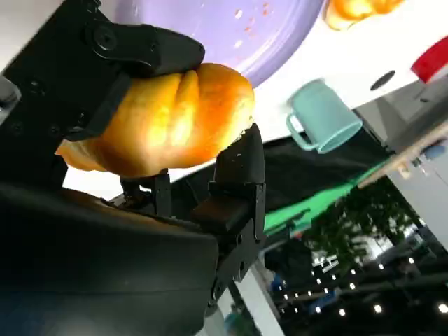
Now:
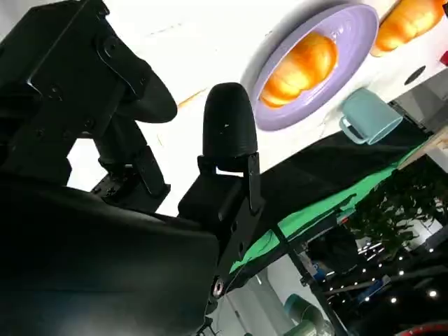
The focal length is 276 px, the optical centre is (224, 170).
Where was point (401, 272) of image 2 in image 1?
[352, 286]
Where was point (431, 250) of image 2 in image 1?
[382, 267]
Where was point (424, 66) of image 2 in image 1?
[393, 72]
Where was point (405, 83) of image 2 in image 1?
[371, 88]
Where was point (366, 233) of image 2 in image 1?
[323, 246]
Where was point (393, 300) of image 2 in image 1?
[342, 313]
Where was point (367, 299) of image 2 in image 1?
[318, 309]
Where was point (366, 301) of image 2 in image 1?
[317, 312]
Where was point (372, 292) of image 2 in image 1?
[324, 303]
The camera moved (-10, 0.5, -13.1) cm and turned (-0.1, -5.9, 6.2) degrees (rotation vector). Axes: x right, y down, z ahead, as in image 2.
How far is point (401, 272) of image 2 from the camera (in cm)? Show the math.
Same point in image 1: (352, 286)
Lens distortion: small
With the camera's turn undone = (352, 286) rotated by (0.1, 5.9, -6.2) degrees = (401, 275)
Disparity in y = 275 - 272 = 3 px, too small to triangulate
Depth by eye ~ 402.2 cm
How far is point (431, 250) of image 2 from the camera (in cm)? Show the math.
Same point in image 1: (382, 267)
Lens distortion: small
With the camera's turn undone = (382, 267) rotated by (0.1, 5.9, -6.2) degrees = (433, 253)
Disparity in y = 253 - 250 = 3 px, too small to triangulate
Depth by eye ~ 374.3 cm
